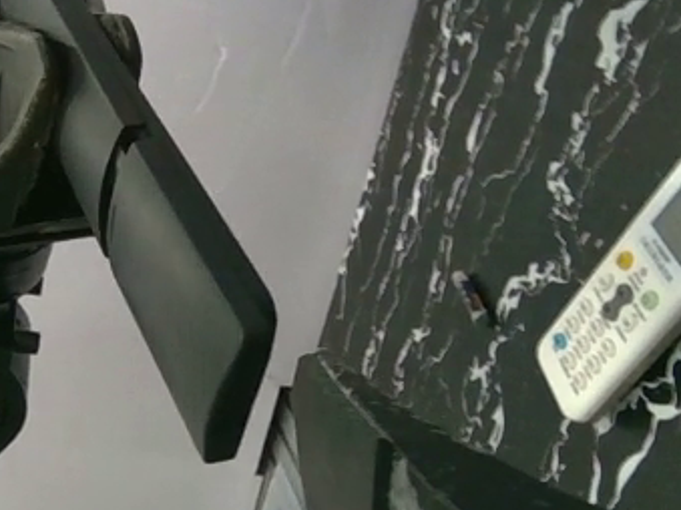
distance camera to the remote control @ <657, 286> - 39.3 cm.
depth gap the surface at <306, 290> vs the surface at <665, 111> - 34.7 cm.
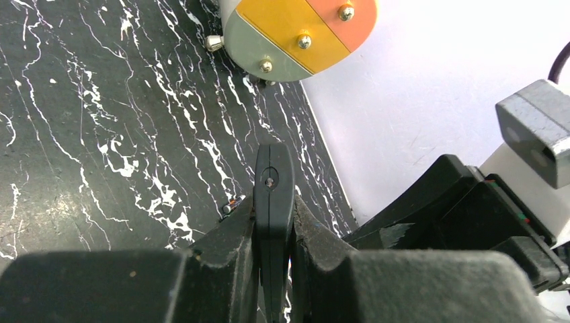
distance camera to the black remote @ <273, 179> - 9.9 cm.
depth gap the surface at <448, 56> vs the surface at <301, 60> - 12.8 cm.
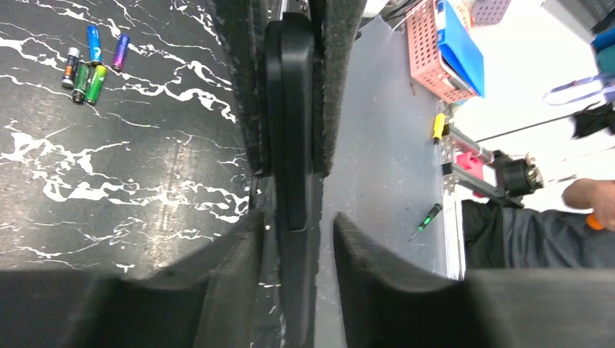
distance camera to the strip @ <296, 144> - 8.2 cm.
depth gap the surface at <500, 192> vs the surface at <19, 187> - 66.4 cm.
